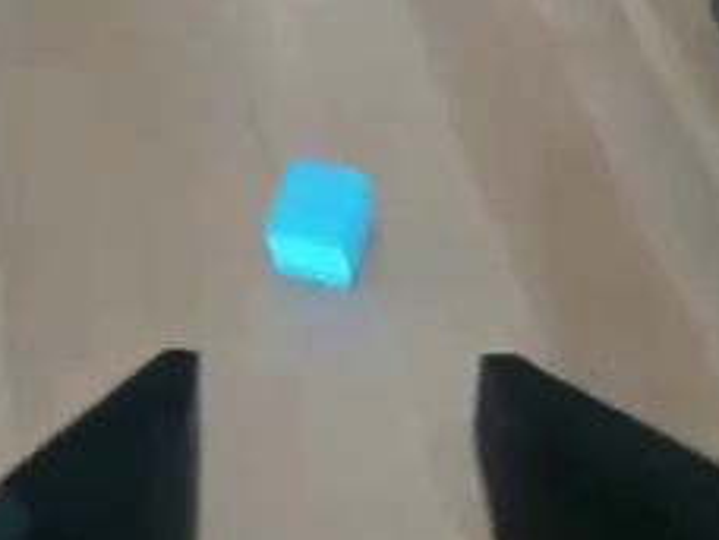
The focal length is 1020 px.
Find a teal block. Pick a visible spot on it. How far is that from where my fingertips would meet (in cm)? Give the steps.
Where the fingertips would meet: at (331, 414), depth: about 10.9 cm
Teal block: at (316, 225), depth: about 35.9 cm
Forward = object depth - fingertip depth = 35.9 - 10.9 = 25.0 cm
Right of the fingertips: about 1.9 cm
Down from the fingertips: about -2.4 cm
Straight-line distance = sqrt(forward^2 + right^2 + down^2) = sqrt(25.0^2 + 1.9^2 + (-2.4)^2) = 25.2 cm
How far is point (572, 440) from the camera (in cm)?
8.1
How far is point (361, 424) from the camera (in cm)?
34.8
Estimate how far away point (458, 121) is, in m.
0.41
